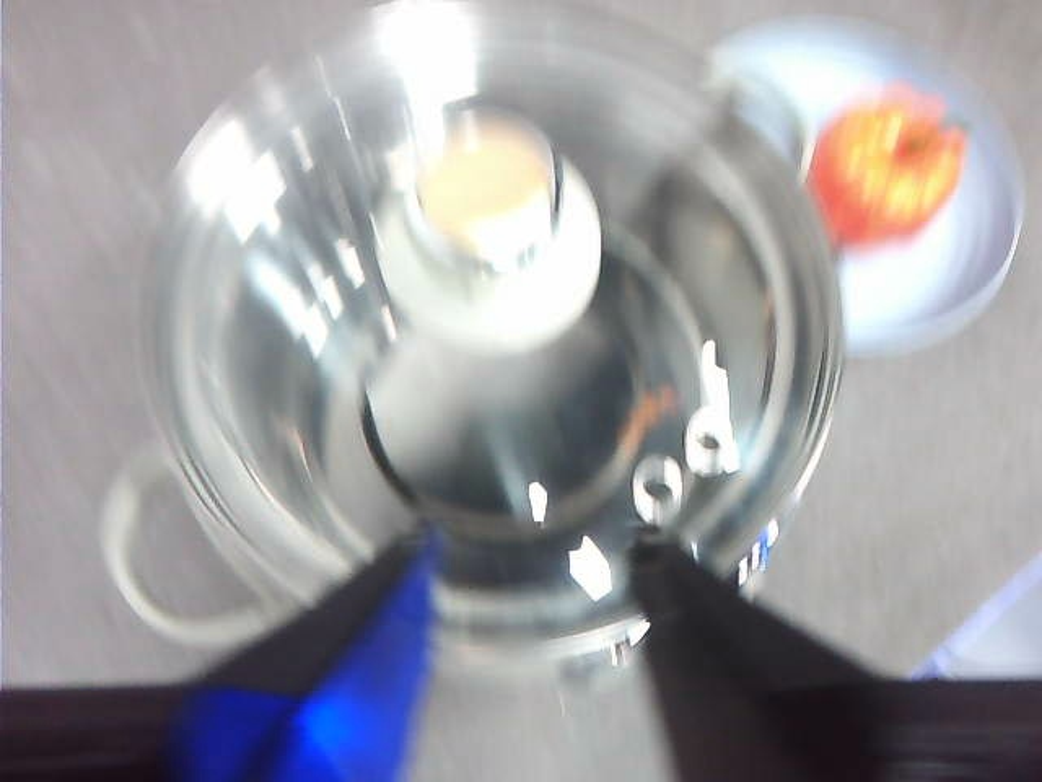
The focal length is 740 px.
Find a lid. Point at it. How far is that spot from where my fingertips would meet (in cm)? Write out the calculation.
Where the fingertips would meet: at (532, 541), depth: about 13.3 cm
Lid: at (497, 289), depth: about 21.5 cm
Forward = object depth - fingertip depth = 21.5 - 13.3 = 8.2 cm
Right of the fingertips: about -1.0 cm
Down from the fingertips: about -5.7 cm
Total distance = sqrt(forward^2 + right^2 + down^2) = sqrt(8.2^2 + (-1.0)^2 + (-5.7)^2) = 10.0 cm
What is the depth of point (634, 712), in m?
0.347
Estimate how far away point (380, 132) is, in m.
0.309
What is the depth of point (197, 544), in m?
0.375
